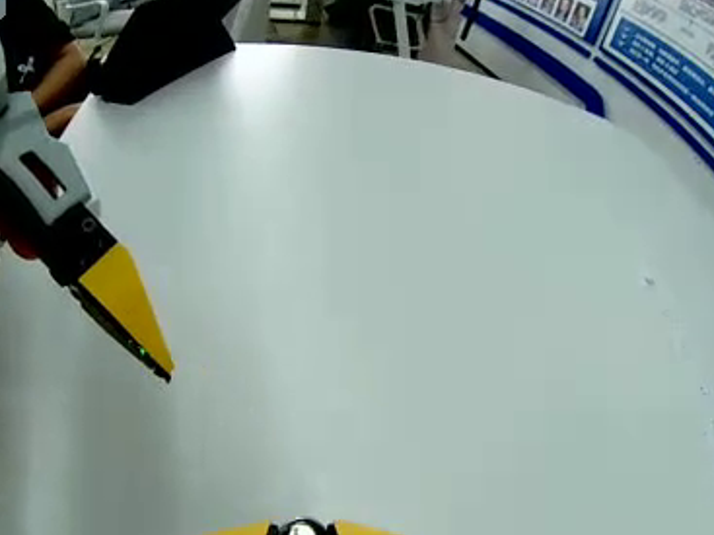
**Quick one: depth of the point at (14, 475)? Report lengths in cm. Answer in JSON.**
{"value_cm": 12.8}

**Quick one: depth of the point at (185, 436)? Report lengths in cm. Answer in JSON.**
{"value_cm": 17.0}

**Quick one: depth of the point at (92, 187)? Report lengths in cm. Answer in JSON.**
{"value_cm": 27.6}

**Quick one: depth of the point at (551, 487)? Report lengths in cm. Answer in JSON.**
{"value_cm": 19.3}

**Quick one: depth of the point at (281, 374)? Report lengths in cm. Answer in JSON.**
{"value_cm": 20.5}

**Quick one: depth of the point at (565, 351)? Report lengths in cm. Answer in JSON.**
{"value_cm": 26.4}

